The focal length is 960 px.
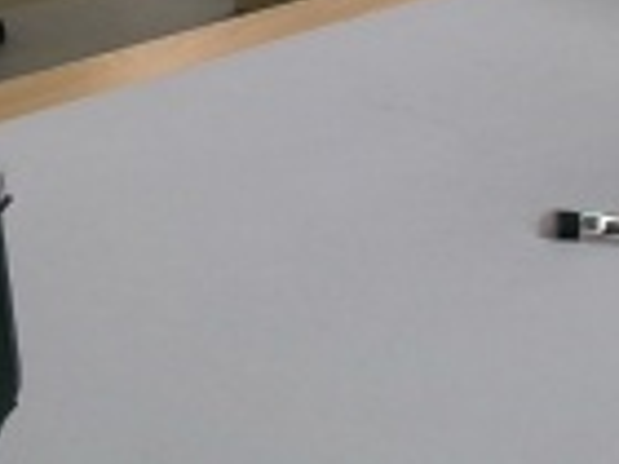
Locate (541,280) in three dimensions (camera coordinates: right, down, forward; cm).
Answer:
(7.3, 1.5, 30.0)

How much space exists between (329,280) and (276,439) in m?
0.07

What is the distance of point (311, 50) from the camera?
18.69 inches

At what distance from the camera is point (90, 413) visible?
10.44 inches

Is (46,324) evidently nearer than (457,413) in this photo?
No

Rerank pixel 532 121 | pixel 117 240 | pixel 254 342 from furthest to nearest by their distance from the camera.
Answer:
pixel 532 121
pixel 117 240
pixel 254 342

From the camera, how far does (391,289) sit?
0.30m

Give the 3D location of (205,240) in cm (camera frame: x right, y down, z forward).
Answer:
(-3.5, 0.3, 33.3)

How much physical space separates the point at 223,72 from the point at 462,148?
135 mm

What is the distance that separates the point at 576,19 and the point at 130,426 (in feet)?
1.10

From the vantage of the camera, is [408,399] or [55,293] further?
[55,293]

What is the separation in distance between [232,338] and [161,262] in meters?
0.05

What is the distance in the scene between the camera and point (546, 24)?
48.2 cm

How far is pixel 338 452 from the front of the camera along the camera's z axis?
24.6 centimetres

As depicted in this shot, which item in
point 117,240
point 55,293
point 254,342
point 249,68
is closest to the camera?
point 254,342

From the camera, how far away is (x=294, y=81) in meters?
0.44

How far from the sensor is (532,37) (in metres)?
0.47

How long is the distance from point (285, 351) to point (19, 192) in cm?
14.6

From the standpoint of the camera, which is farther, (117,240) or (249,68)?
(249,68)

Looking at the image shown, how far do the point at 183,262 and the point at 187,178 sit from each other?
5.7 cm

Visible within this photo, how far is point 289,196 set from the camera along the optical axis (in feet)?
1.16

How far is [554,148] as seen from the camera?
37.3 centimetres

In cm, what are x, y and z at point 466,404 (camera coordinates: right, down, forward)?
(4.2, 4.5, 25.6)
